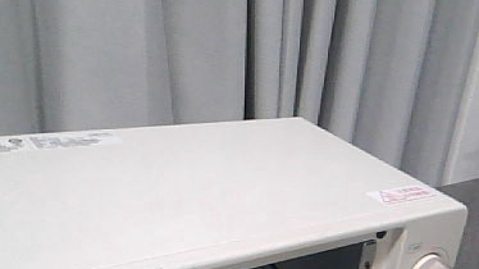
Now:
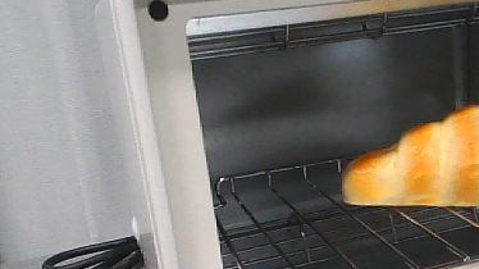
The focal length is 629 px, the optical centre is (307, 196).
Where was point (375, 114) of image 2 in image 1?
hidden
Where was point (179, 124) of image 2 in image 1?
out of view
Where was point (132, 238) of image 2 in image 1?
out of view
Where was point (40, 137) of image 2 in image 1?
out of view
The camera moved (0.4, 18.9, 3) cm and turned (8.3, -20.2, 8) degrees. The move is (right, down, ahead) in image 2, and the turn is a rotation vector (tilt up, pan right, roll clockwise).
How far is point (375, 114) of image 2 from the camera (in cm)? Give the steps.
Match in image 1: hidden, so can't triangulate
Depth: about 57.2 cm
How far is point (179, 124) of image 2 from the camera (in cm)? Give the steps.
Match in image 1: out of view, so can't triangulate
Depth: about 26.3 cm
